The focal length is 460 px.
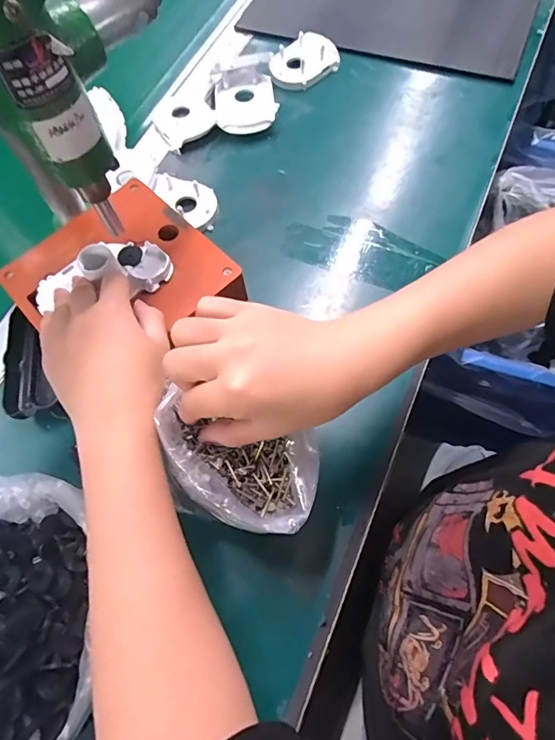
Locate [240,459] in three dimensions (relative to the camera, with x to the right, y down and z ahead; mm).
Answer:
(-25, 59, 300)

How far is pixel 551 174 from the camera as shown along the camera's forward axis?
553mm

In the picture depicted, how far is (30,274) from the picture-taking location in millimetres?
375

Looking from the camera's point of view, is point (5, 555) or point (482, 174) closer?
point (5, 555)

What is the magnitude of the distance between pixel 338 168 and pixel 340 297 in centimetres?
16.0

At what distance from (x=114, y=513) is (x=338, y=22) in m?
0.780

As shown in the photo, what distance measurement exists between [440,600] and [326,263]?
0.995 ft

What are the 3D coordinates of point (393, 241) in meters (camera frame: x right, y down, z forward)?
(0.116, -0.128, 0.452)

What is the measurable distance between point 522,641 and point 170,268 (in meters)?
0.325

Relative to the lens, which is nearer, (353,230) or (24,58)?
(24,58)

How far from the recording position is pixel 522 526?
0.226 metres

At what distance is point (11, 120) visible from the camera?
245 mm

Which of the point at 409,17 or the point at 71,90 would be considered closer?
the point at 71,90

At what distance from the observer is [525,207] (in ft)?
1.723

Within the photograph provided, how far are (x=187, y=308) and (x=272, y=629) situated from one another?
0.247 meters

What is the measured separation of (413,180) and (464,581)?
1.291ft

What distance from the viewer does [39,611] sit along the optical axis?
30.0 cm

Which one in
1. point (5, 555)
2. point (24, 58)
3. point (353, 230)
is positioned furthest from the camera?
point (353, 230)

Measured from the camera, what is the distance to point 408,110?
0.528 m

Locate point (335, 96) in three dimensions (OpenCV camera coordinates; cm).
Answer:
(6.8, -32.1, 53.3)

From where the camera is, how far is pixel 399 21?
671mm

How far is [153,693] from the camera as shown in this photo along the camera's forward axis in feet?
0.678

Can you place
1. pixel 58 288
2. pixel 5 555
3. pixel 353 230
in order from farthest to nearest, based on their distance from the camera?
pixel 353 230, pixel 58 288, pixel 5 555
